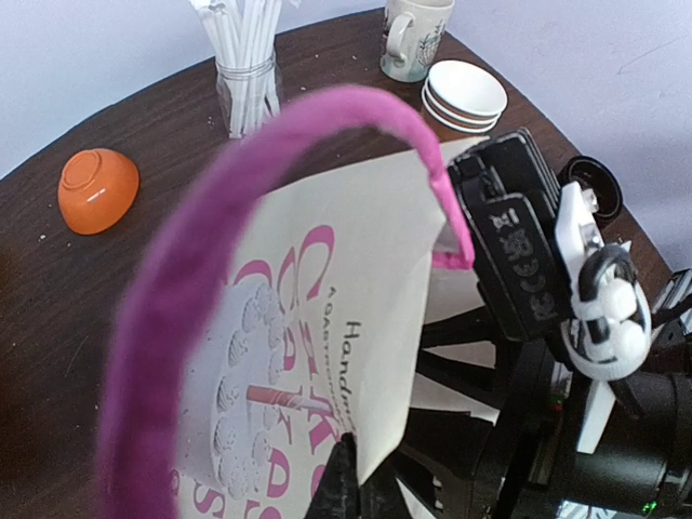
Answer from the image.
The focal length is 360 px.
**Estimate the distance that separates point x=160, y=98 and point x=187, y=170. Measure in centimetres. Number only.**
16.5

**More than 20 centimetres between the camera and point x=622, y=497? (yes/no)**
No

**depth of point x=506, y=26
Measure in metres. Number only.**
0.524

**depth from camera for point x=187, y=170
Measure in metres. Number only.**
0.403

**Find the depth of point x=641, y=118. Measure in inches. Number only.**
16.0

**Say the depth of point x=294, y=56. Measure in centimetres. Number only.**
50.0

